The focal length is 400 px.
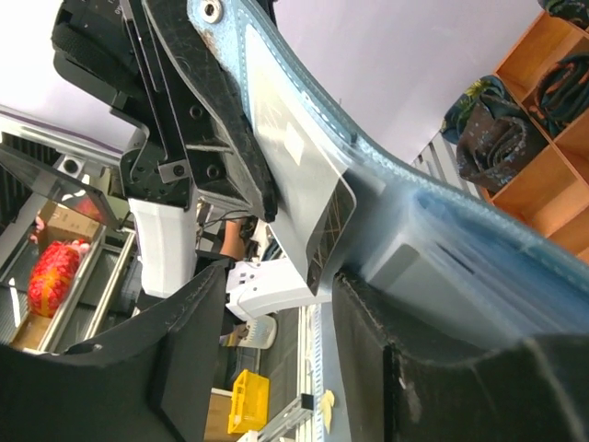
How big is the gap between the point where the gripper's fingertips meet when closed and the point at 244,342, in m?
3.77

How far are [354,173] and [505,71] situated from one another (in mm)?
515

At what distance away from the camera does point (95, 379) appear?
0.05 metres

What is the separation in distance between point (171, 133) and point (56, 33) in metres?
0.11

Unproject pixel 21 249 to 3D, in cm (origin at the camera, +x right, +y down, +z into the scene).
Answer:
(-282.7, 29.1, 401.5)

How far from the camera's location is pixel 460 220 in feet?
0.30

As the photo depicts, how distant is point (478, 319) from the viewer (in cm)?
8.9

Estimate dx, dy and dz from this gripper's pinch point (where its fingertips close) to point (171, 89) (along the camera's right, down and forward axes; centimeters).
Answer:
(-5.0, -8.1, 3.5)

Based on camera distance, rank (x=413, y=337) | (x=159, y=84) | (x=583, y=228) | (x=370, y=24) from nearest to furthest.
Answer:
(x=413, y=337) < (x=159, y=84) < (x=583, y=228) < (x=370, y=24)

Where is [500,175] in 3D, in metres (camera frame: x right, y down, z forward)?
(0.222, -0.049, 0.433)

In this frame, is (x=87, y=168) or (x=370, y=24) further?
(x=87, y=168)

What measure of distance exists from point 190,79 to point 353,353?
0.401ft

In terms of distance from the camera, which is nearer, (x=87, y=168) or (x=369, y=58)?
(x=369, y=58)

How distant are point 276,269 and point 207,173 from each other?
0.29 metres

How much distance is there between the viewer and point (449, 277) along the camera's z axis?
0.09m

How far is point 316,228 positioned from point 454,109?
487mm

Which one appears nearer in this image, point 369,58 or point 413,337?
point 413,337

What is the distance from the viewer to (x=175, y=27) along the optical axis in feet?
0.54

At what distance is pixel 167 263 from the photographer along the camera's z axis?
42.4cm

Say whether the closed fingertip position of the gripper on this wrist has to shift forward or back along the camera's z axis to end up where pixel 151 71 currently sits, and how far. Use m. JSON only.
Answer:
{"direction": "forward", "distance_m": 0.034}

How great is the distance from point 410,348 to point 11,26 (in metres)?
0.72

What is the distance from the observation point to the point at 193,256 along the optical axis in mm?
437

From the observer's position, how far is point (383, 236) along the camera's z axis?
0.11 metres

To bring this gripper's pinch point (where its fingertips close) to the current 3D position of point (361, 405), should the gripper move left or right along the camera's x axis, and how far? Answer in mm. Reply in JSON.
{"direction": "right", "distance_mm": 23}

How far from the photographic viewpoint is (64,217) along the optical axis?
4.02 m

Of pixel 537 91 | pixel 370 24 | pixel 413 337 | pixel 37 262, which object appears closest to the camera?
pixel 413 337

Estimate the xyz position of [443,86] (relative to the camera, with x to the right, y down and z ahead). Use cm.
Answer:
(23.3, -21.1, 63.0)
